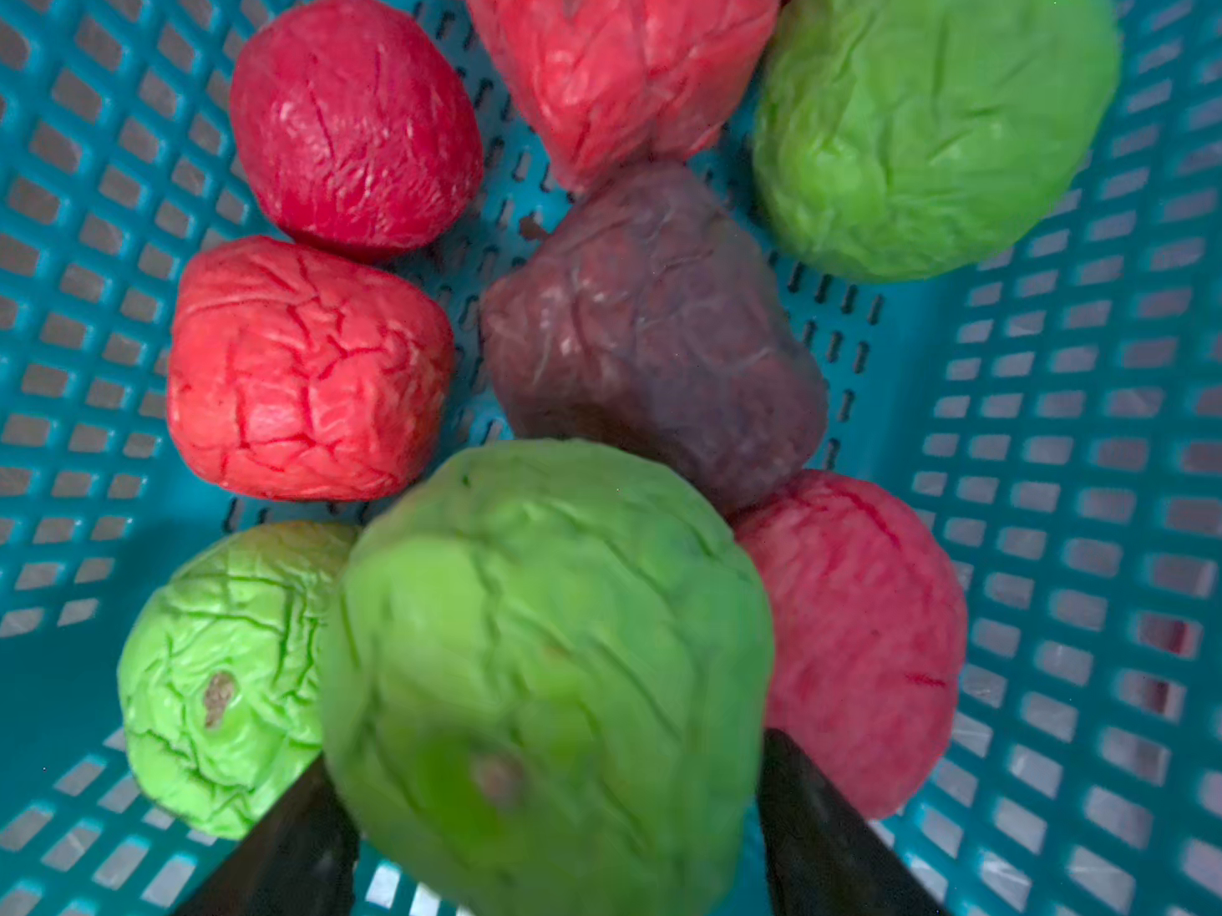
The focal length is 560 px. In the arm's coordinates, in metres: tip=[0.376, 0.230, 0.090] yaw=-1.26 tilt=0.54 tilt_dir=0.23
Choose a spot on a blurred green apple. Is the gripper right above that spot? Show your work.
Blurred green apple: at (539, 671)
Going straight down, the gripper lands at: (564, 765)
Gap right in the picture ≈ -0.004 m
Gap up in the picture ≈ 0.024 m
Picture right, in the arm's axes = (cos(yaw), sin(yaw)) = (cos(-1.26), sin(-1.26)) = (0.306, -0.952)
Picture up, in the arm's axes = (-sin(yaw), cos(yaw)) = (0.952, 0.306)
Move = gap right × picture right + gap up × picture up = -0.004 × (0.306, -0.952) + 0.024 × (0.952, 0.306) = (0.022, 0.011) m
Goal = tip + move = (0.376, 0.230) + (0.022, 0.011) = (0.398, 0.241) m
Length of the move = √(0.022² + 0.011²) = 0.025 m
Lined up (within 0.02 m)? 0.025 ≥ 0.02, so no
